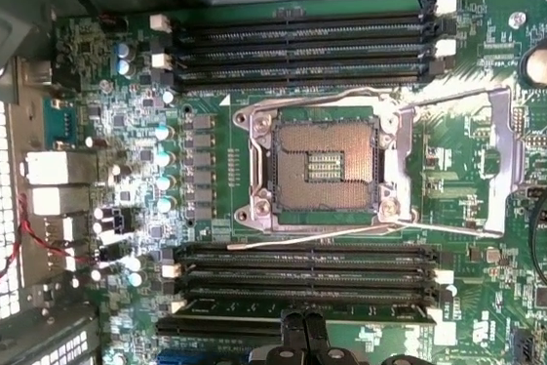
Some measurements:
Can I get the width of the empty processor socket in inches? 2 inches
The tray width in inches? no tray in this image
